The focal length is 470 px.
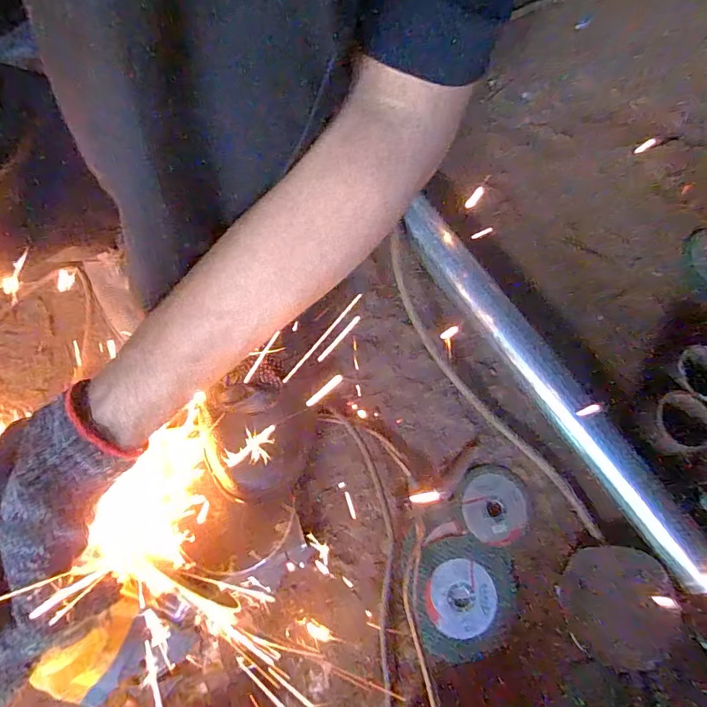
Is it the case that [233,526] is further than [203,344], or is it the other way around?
[233,526]

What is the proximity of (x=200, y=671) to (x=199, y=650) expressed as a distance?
17 millimetres

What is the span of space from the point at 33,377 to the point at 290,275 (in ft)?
1.248

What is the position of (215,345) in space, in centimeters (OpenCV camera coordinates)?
(-7.0, -0.4, 23.6)

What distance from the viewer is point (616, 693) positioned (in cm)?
42.1

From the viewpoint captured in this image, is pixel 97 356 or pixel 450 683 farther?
pixel 97 356

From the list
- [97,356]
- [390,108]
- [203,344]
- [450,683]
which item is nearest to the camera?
[390,108]

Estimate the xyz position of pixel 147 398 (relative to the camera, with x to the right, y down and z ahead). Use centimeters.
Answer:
(-10.6, 2.3, 23.9)

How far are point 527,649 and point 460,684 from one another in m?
0.073

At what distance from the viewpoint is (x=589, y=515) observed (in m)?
0.474

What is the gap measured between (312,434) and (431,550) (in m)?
0.162

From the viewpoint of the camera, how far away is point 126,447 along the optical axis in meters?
0.242

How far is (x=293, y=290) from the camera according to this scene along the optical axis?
22.9cm

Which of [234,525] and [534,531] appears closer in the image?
[234,525]

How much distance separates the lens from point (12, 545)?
0.229 meters

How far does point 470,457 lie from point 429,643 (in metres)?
0.173

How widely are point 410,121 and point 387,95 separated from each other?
1.5 centimetres

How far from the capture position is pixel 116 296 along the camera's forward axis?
17.54 inches

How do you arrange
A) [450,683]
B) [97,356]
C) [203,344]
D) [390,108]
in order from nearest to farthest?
1. [390,108]
2. [203,344]
3. [450,683]
4. [97,356]

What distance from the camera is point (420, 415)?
1.616 ft

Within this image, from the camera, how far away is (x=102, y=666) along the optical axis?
0.955 ft

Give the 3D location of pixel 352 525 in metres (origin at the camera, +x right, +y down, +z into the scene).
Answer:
(-0.001, 0.168, 0.454)

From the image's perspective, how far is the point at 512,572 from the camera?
0.457 metres
